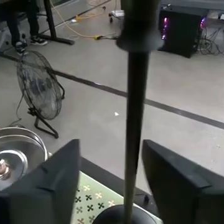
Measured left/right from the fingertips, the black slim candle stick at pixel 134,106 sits 0.3 centimetres right.
